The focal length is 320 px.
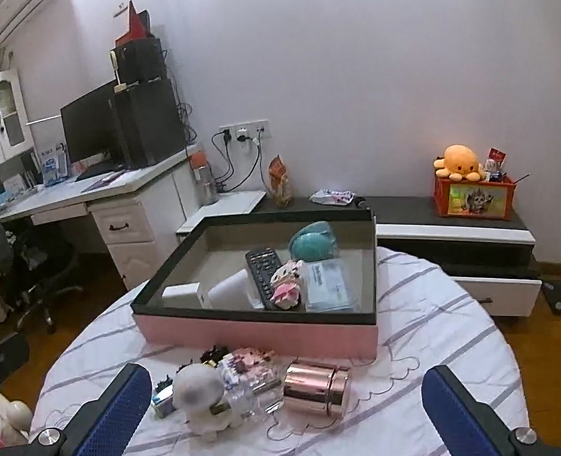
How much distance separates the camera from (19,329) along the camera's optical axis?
1552 mm

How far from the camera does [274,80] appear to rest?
4.403ft

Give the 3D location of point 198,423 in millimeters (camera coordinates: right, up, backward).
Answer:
(-72, -166, -236)

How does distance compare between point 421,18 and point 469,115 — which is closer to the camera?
point 421,18

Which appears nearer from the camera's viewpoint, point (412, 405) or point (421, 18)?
point (412, 405)

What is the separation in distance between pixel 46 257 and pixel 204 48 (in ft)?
4.786

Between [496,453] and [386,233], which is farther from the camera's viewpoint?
[386,233]

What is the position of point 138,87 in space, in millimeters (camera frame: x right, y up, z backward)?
(-593, 616, -1192)

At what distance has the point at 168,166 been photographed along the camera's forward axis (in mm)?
1329

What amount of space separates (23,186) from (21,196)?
0.339m

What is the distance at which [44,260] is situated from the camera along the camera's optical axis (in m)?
1.559

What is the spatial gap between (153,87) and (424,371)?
1451 mm

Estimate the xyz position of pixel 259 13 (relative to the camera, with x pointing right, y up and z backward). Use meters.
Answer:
(-0.092, 0.960, -1.204)

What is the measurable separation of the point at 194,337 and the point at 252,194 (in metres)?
1.265

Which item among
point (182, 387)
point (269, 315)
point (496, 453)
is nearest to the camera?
point (496, 453)

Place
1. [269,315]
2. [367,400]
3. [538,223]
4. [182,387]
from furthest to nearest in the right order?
[538,223] > [269,315] > [367,400] > [182,387]

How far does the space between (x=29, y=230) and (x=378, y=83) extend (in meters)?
1.961

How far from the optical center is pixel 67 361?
0.345 metres

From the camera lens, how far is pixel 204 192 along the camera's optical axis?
154.7 centimetres

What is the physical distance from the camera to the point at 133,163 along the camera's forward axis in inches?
51.79

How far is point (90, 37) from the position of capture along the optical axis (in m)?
1.417

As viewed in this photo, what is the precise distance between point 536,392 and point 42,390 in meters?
1.363

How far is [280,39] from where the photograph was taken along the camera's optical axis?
124.4 cm
